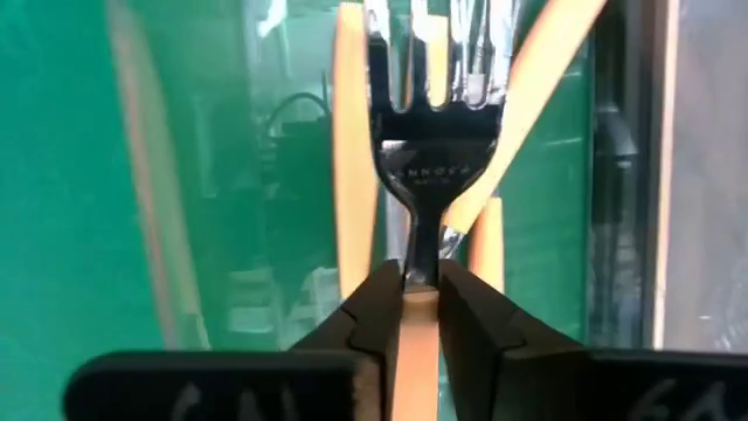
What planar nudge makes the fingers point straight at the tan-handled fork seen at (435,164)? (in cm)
right 0.4 and up 3.4
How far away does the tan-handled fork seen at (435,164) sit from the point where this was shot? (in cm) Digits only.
9.3
